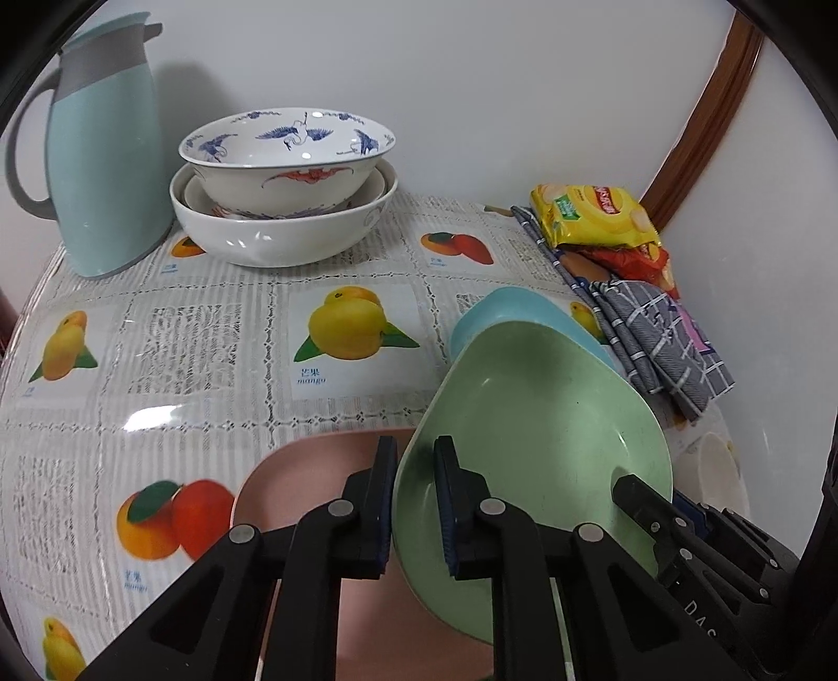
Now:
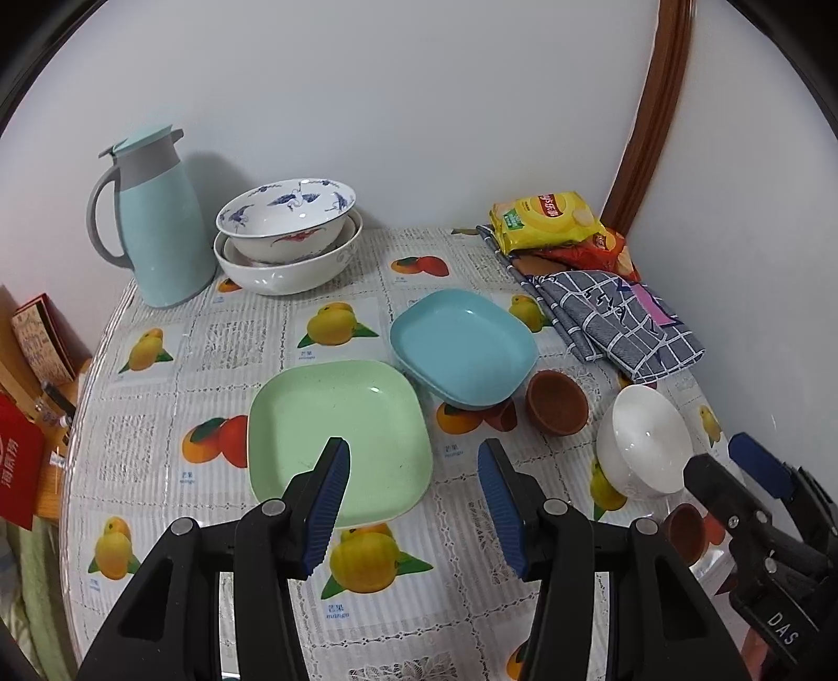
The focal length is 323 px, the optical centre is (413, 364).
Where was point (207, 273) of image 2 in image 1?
[159, 229]
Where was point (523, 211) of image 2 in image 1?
[577, 201]
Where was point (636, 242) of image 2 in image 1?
hidden
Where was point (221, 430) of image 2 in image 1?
[175, 505]
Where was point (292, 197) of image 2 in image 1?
[292, 131]
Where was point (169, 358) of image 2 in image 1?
[92, 362]
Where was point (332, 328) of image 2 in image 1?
[349, 329]
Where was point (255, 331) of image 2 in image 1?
[223, 324]
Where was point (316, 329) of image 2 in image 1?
[324, 329]
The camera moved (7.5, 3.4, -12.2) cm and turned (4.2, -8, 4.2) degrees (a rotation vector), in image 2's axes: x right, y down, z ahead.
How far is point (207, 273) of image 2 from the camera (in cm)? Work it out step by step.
Match in image 1: (159, 229)
Lens distortion: too large to triangulate
Depth ≈ 37.8 cm
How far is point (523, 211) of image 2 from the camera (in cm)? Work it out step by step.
Match in image 1: (577, 201)
Lens distortion: too large to triangulate
Depth ≈ 45.7 cm
